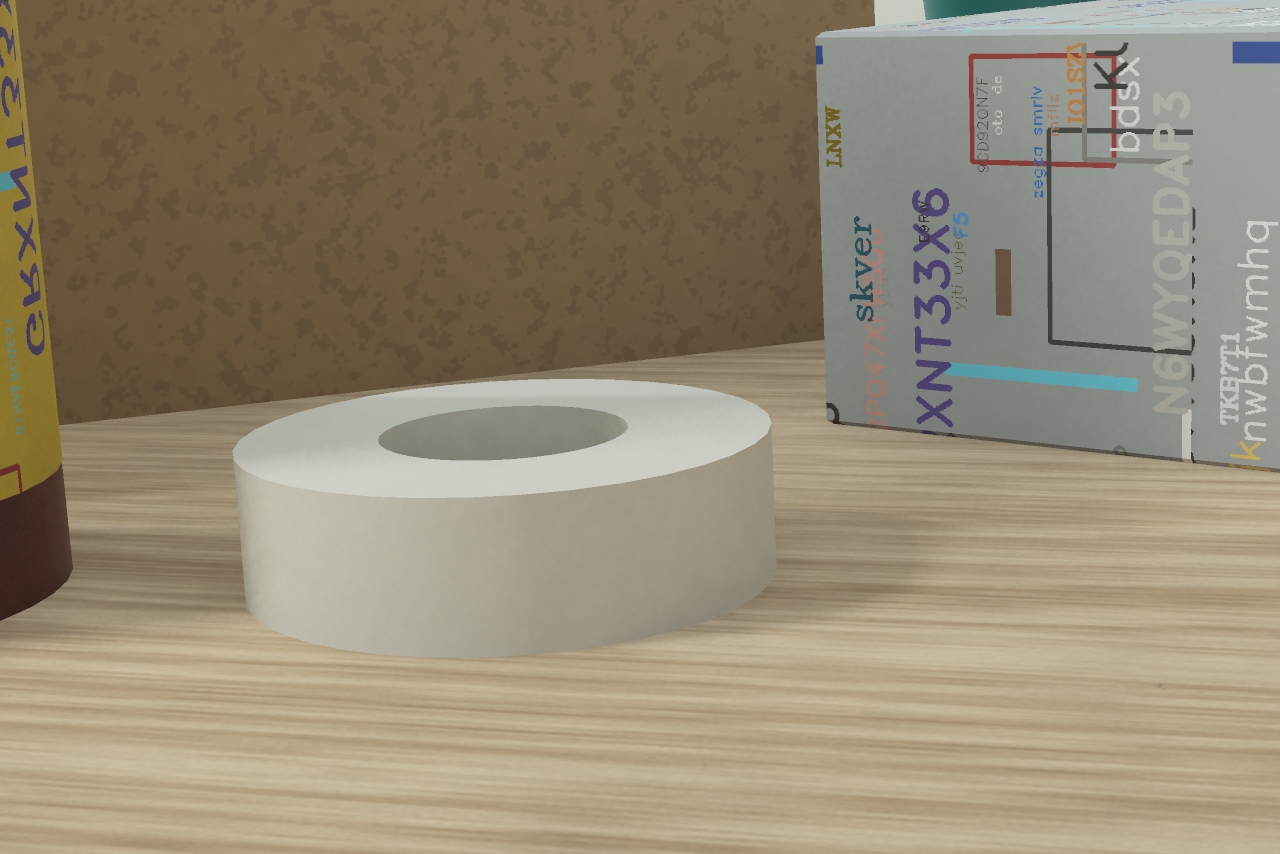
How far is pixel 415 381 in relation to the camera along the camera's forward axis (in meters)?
0.423

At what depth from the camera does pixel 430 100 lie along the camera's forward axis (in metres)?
0.414

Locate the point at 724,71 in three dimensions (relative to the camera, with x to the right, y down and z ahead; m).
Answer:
(0.016, -0.068, 0.432)

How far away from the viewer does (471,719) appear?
0.240m

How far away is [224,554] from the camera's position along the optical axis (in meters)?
0.311

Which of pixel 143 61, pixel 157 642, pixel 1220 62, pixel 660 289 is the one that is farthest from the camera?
pixel 660 289

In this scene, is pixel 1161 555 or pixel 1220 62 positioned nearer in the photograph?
pixel 1161 555

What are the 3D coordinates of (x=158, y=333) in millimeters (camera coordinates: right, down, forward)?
(-86, -17, 405)

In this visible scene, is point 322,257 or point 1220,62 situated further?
point 322,257

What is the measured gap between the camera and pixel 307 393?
1.366ft

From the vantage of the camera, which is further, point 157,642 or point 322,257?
point 322,257

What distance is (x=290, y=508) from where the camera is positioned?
0.267m

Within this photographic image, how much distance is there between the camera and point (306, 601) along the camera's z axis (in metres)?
0.268

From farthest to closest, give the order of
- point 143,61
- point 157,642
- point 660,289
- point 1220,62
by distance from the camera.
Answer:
point 660,289, point 143,61, point 1220,62, point 157,642

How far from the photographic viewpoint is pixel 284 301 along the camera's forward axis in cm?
41.2

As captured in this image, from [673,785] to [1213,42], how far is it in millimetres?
156

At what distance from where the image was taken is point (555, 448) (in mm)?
306

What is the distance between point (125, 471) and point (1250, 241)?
17.8cm

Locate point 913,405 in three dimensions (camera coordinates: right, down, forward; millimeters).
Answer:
(44, -3, 363)

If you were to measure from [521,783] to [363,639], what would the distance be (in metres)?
0.049

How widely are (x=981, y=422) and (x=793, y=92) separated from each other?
0.107 meters

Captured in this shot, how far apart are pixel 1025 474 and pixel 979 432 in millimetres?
23
